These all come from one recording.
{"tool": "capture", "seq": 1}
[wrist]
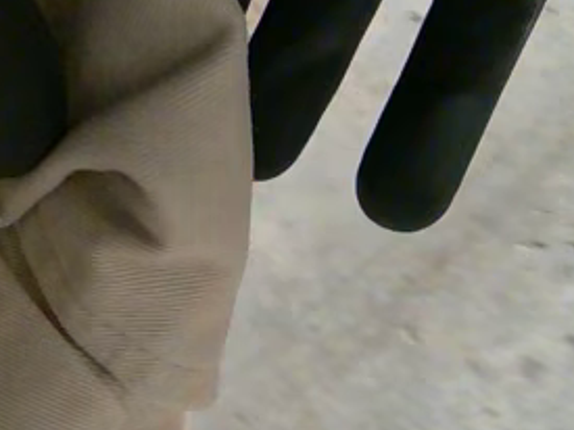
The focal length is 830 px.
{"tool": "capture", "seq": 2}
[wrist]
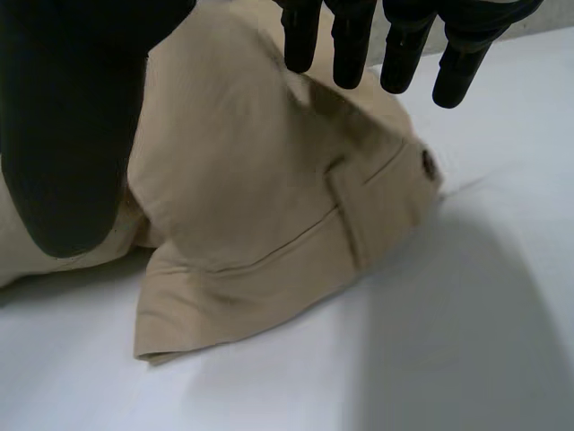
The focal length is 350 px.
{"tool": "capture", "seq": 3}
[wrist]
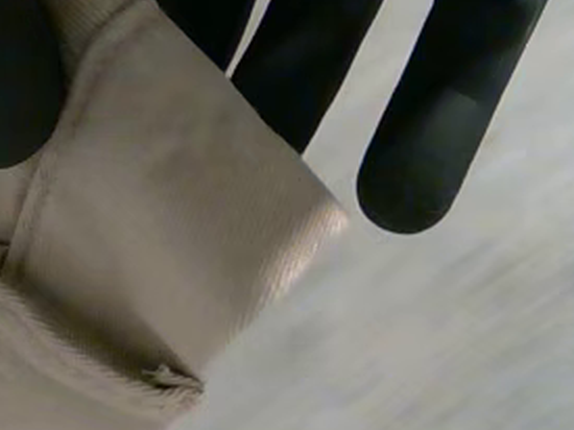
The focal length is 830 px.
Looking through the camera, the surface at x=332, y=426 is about 503 millimetres away.
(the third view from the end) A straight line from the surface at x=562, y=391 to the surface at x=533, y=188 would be 131 millimetres long.
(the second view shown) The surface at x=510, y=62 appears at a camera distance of 443 millimetres.
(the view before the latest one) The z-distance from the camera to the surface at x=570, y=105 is 293 millimetres.
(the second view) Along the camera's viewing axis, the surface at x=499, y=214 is 211 millimetres out.
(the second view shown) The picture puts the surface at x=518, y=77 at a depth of 382 millimetres.
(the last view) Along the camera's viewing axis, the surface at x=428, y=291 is 537 millimetres out.
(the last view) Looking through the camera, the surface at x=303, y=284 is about 529 millimetres away.
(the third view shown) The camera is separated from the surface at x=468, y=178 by 564 millimetres.
